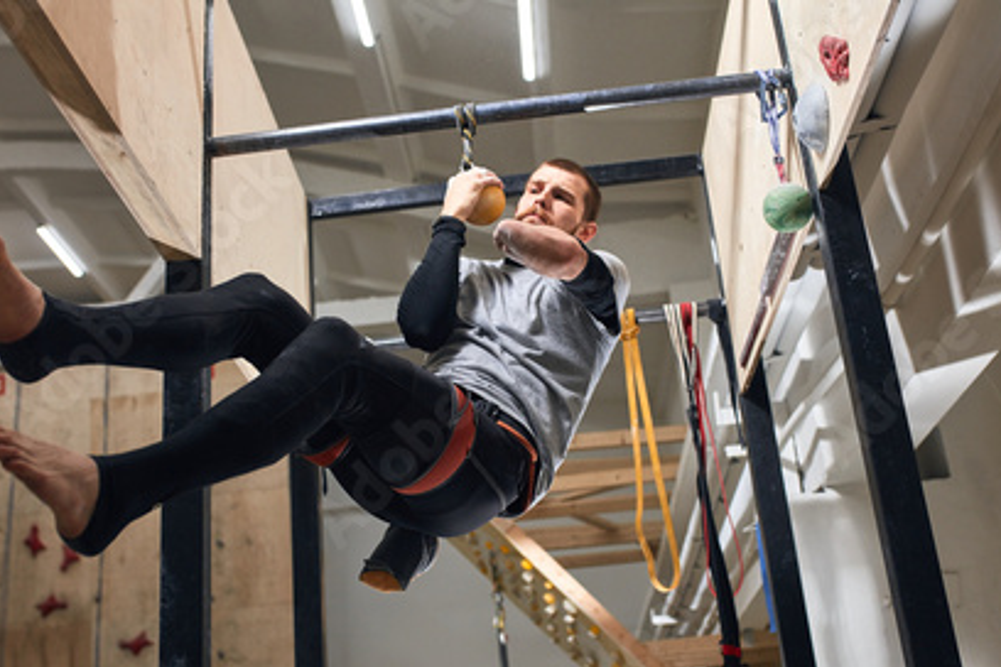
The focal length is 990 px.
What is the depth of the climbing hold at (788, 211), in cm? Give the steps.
Endpoints: (762, 208), (814, 208)
Physical span: about 11.1 cm
Span in the image = 814 - 762 = 52 px
Depth = focal length * physical span / span in the image = 990 * 11.1 / 52 = 211.3 cm
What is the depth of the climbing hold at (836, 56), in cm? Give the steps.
Endpoints: (834, 35), (834, 82)
Physical span: about 9.4 cm
Span in the image = 82 - 35 = 47 px
Depth = focal length * physical span / span in the image = 990 * 9.4 / 47 = 198.0 cm
